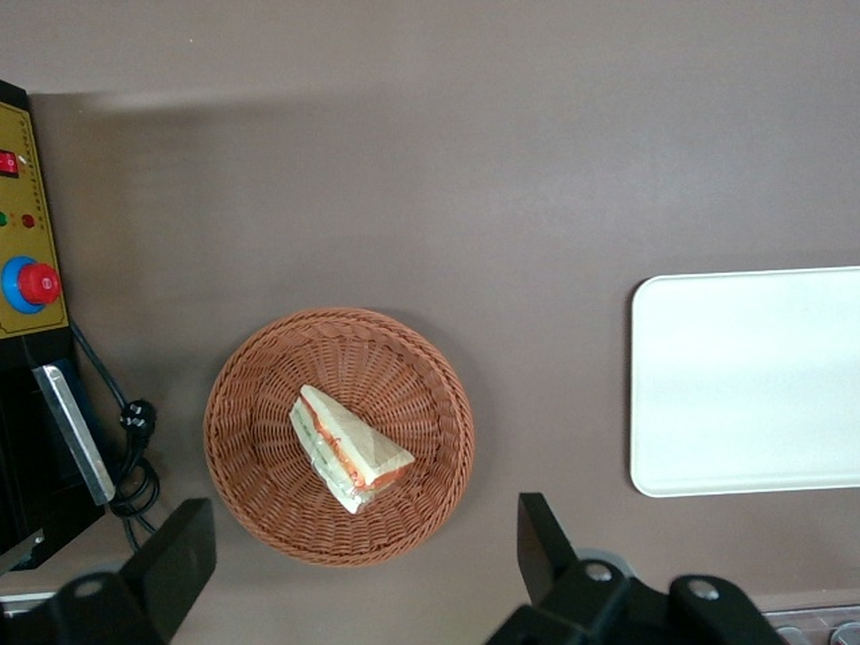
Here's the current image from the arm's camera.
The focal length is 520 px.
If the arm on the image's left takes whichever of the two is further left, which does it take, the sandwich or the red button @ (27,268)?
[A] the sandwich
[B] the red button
[B]
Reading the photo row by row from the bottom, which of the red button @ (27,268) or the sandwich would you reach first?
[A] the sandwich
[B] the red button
[A]
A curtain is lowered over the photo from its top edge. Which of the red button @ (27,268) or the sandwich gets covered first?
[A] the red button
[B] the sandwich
[A]
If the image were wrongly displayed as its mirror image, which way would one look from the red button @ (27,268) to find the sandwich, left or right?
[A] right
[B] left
[B]
